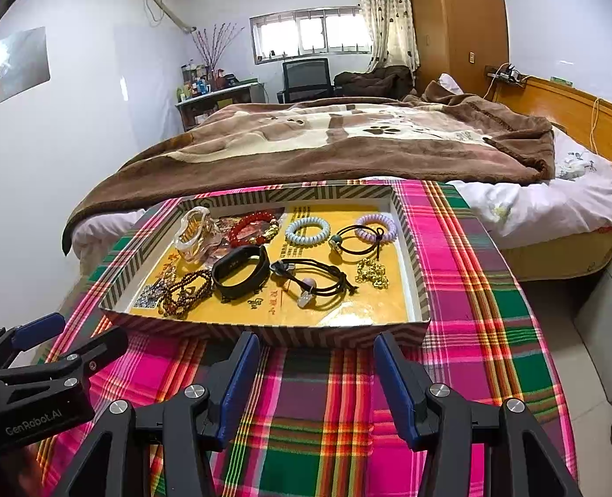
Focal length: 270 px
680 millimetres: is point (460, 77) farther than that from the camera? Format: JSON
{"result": true}

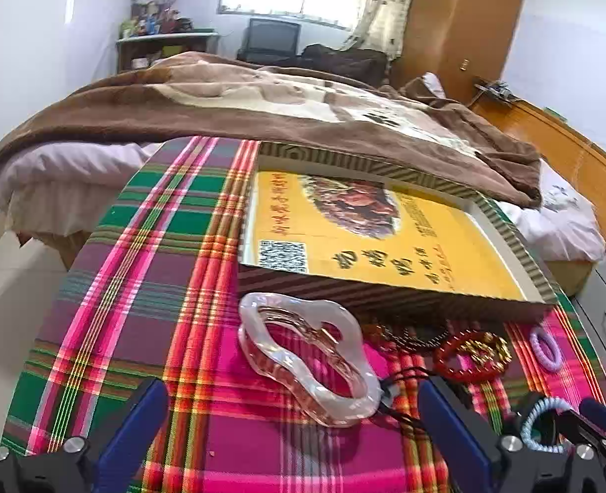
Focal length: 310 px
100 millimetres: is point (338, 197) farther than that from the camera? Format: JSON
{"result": true}

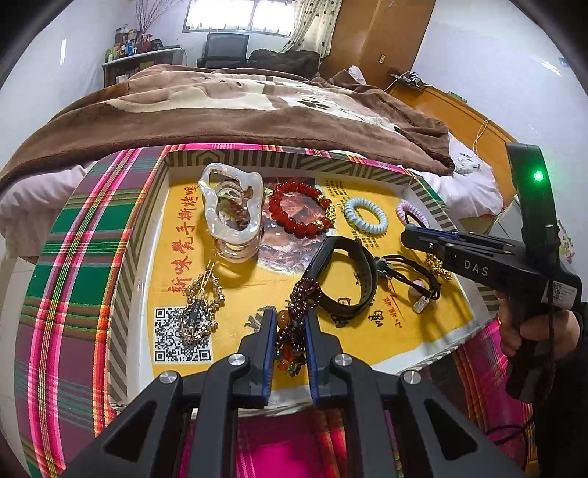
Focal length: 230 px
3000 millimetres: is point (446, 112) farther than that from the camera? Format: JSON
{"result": false}

